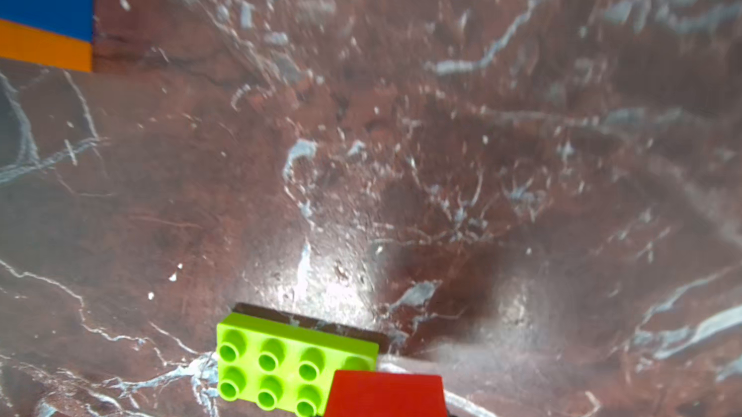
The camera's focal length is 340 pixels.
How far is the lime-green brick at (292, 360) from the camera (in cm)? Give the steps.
Real size ≈ 3.3 cm
Endpoints: (282, 408), (300, 327)
Apparent size = √((300 − 282)² + (408 − 327)²) = 83 px
Distance = focal length × real size / apparent size = 340 × 3.3 / 83 = 13.5 cm
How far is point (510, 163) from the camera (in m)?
0.108
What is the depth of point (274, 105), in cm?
11.5
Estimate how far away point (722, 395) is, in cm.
11.7
